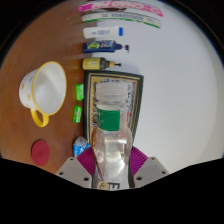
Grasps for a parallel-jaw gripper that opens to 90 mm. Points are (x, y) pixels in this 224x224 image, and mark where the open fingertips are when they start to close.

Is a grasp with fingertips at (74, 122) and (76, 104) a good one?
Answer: Yes

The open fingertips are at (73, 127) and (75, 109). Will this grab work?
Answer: No

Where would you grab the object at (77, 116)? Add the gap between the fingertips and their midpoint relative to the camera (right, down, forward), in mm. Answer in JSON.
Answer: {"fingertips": [[74, 122], [76, 104]], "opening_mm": 90, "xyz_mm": [-182, 12, 401]}

